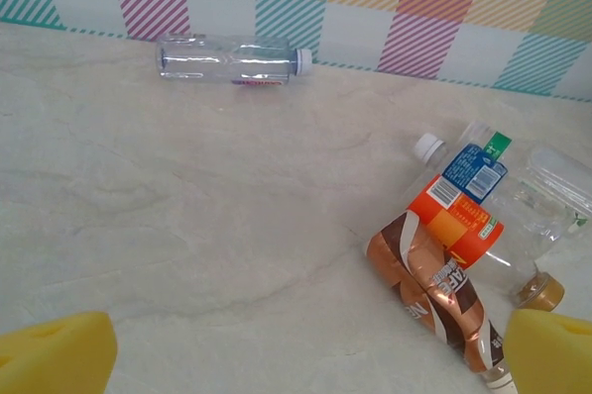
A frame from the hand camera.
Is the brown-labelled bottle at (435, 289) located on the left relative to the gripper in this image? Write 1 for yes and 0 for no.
0
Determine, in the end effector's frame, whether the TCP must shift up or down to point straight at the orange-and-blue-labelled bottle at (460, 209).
down
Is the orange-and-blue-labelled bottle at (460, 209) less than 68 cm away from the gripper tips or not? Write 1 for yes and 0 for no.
1
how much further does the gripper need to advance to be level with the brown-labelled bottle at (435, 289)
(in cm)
17.1 cm
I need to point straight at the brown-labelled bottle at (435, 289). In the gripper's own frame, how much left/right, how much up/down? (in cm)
10.2 cm right, then 13.6 cm down
